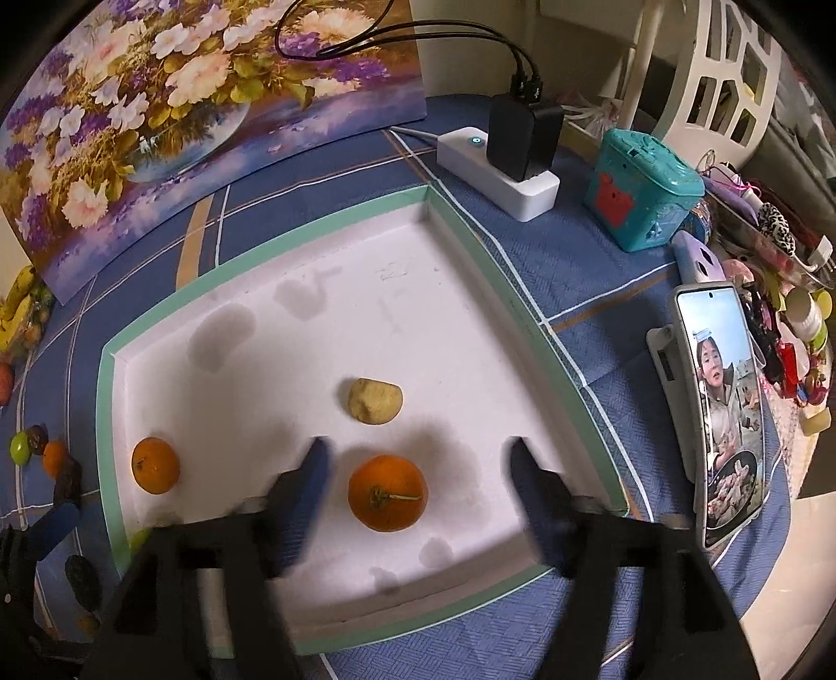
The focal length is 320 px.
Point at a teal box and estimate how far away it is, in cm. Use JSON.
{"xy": [640, 193], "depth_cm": 16.9}
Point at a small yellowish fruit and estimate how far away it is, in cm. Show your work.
Position in the image: (375, 400)
Opposite edges: (347, 397), (401, 408)
Apparent size = sqrt((401 - 347)^2 + (408 - 397)^2) = 55 px
Real size ≈ 2.7 cm
Distance from the camera = focal length * real size / apparent size = 320 * 2.7 / 55 = 15.7 cm
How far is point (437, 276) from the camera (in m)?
0.20
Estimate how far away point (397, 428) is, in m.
0.17
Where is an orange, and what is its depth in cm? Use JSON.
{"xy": [155, 465], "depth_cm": 13.3}
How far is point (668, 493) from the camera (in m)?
0.14
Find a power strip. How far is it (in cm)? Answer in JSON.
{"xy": [533, 199], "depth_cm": 21.4}
